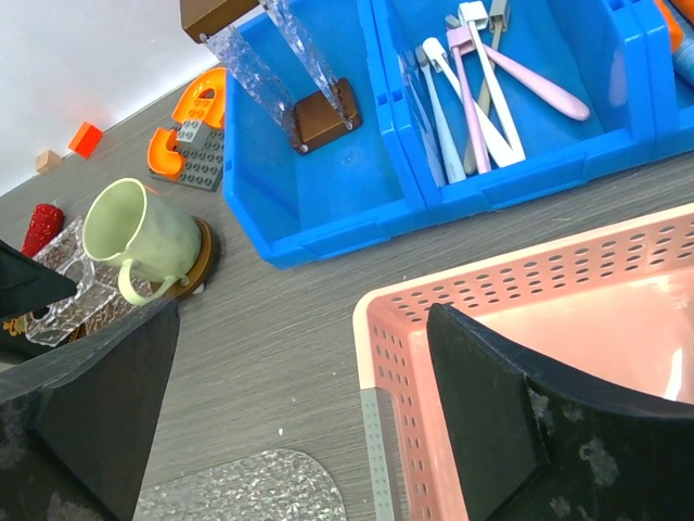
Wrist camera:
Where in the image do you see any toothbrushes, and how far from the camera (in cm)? (487, 91), 43.2 cm
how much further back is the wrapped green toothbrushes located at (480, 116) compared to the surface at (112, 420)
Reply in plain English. I can't find the wrapped green toothbrushes in this picture.
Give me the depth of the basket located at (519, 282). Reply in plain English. 32.6 cm or so.
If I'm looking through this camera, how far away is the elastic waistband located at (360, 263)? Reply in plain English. This image doesn't seem to have an elastic waistband in it.
